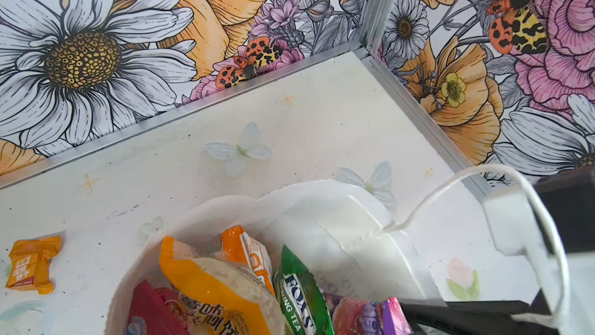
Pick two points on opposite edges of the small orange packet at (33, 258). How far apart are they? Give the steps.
Physical span ≈ 6.9 cm
Opposite edges: (28, 290), (37, 239)
Span in pixels = √((37 - 28)² + (290 - 239)²) = 52 px
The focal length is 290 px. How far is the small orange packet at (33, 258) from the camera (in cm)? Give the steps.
Distance from the camera = focal length · physical span / span in pixels = 290 · 6.9 / 52 = 38.5 cm
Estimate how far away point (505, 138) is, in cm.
53.9
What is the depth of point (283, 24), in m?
0.567
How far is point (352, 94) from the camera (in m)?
0.615
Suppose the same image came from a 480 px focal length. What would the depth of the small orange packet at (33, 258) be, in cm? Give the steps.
Distance from the camera = focal length · physical span / span in pixels = 480 · 6.9 / 52 = 63.7 cm
